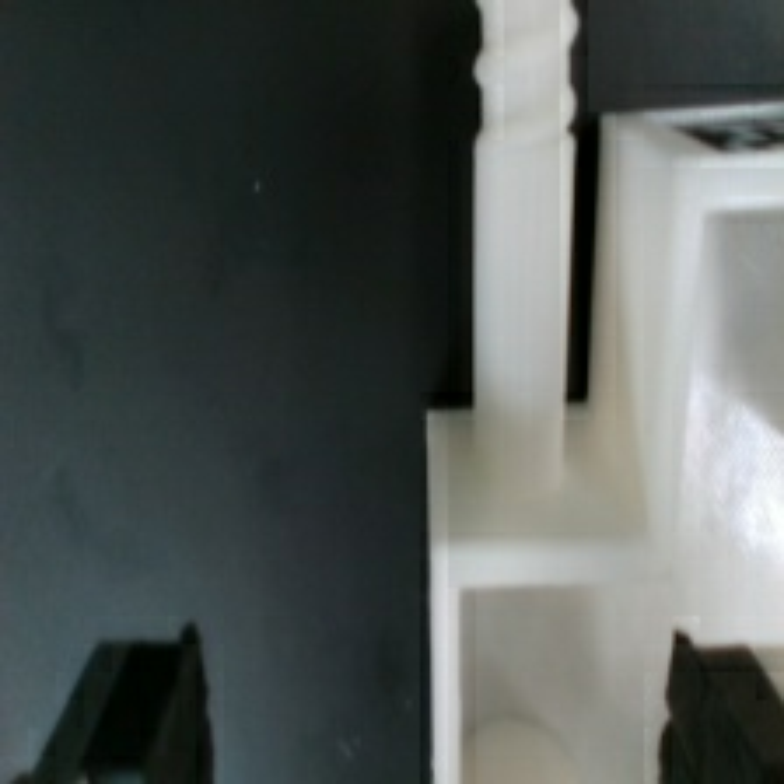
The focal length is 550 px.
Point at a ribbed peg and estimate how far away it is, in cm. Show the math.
Location: (519, 176)
Edges: (477, 247), (568, 249)
Apparent size = √((568 - 477)² + (249 - 247)²) = 91 px
True size ≈ 1.3 cm
Distance from the camera = focal length · true size / apparent size = 550 · 1.3 / 91 = 7.9 cm
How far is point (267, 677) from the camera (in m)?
0.123
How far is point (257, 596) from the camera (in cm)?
11.9
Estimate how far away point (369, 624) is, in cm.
12.0
